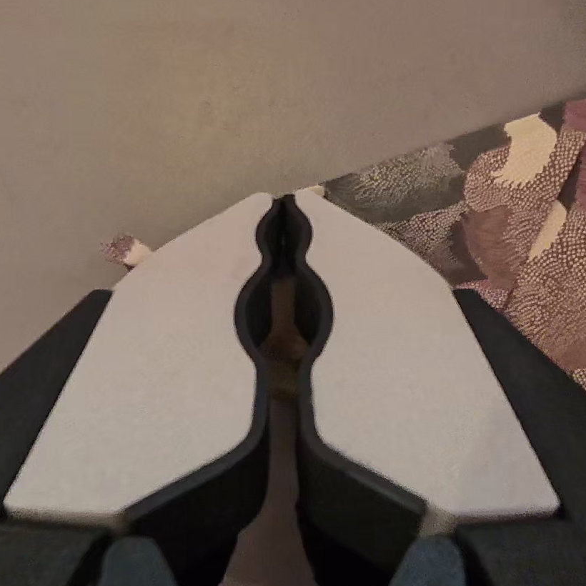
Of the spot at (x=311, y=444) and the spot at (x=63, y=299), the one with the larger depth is the spot at (x=63, y=299).
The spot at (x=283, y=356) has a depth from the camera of 14.7 centimetres.
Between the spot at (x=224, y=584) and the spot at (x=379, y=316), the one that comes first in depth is the spot at (x=379, y=316).
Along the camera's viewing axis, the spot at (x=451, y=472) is 6.9 centimetres out.
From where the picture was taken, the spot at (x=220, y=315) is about 9.1 centimetres away.
